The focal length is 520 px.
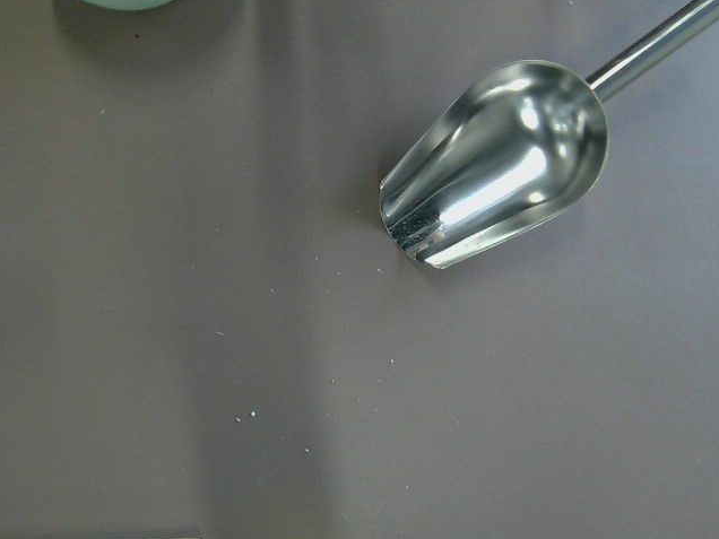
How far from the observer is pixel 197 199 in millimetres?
362

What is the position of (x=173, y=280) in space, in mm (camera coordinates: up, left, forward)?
(-8, 129, 362)

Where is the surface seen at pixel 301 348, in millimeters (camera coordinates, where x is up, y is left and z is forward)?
(-54, 40, 360)

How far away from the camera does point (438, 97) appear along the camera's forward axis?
35.7 centimetres

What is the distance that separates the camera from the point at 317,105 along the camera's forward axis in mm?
359

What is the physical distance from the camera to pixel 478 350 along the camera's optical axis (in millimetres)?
356

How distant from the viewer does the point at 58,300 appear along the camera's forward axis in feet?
1.196

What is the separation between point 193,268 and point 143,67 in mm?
144

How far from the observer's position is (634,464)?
0.353 metres

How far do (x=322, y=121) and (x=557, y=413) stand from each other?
256 millimetres

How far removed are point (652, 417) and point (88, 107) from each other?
442mm

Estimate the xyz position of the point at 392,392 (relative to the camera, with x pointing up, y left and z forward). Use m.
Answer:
(-0.084, -0.023, 0.358)

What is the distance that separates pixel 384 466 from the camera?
1.175 feet

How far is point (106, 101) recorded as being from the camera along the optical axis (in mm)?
363

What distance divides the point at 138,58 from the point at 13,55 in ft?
0.295

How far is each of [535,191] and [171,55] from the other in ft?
0.865

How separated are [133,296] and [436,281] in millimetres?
210

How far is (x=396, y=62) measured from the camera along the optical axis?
0.358m
